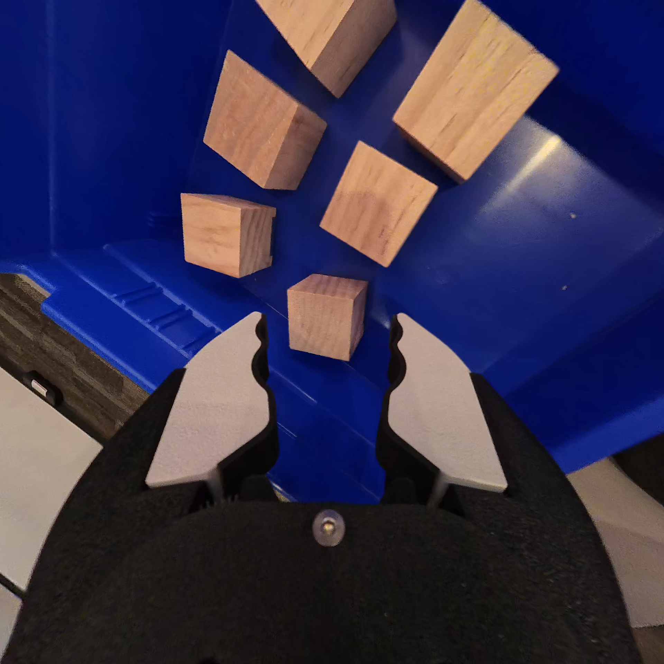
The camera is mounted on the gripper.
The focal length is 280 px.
**Tell me how far it is between the point at <5, 529> and the point at <333, 98>. Report lengths in cm. Just the number.**
261.6

**Tell me the distance from the viewpoint to the point at <596, 151>. Report lengths in cm. Just the number.**
12.5

**How far from the camera would you say the point at <557, 147> is in cm? Just the number.**
12.8

**In this picture, how far from the camera is the point at <24, 222> in cm? Just the number.**
13.2

**Camera distance of the point at <218, 275> in cm? Just the number.**
21.2

**Kindly provide the distance between the point at <24, 222> and the point at <596, 151>. Report lengths in cm. Just the number.**
26.6

**How much distance separates the camera from the point at <5, 529> in cm? Just the number.**
155.8

**Is it more than 25 cm from the camera to the point at <320, 91>?**
no

